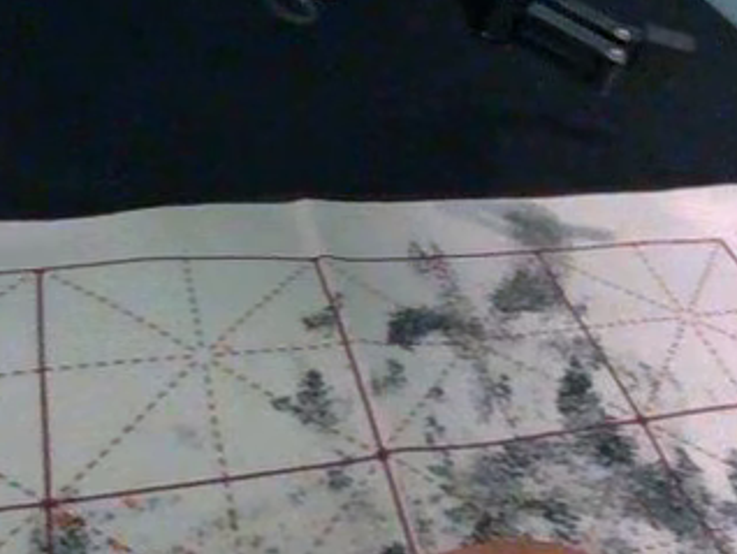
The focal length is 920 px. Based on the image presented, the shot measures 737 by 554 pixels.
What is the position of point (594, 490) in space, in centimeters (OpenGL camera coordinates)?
(7.5, -7.1, -29.2)

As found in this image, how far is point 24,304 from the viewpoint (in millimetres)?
326

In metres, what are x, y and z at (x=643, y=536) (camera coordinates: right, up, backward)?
(0.088, -0.083, -0.279)

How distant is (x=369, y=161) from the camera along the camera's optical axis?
1.397 feet

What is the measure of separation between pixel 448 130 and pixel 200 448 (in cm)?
23.1

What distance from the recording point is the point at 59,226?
36.1cm

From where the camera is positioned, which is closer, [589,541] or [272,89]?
[589,541]

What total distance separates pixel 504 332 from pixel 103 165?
179 mm

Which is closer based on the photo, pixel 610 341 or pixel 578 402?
pixel 578 402

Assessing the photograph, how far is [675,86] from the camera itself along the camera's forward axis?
53.6 centimetres

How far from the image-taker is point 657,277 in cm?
38.8

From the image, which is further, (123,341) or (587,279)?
(587,279)

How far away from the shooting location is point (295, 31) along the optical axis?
0.512 meters

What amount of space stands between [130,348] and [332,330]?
6.9 cm

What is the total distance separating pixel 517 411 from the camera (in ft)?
1.037

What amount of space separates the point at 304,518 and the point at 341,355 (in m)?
0.070

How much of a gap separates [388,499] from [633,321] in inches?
5.56

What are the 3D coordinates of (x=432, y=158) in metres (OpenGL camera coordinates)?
(0.031, 0.055, -0.436)

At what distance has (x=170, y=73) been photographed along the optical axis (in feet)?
1.504

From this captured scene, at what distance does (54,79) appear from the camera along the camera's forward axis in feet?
1.435

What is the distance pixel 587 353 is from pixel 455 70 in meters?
0.219

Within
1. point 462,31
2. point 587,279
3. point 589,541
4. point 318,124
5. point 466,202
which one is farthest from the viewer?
point 462,31

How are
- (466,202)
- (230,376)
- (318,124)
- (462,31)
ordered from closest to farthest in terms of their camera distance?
(230,376)
(466,202)
(318,124)
(462,31)
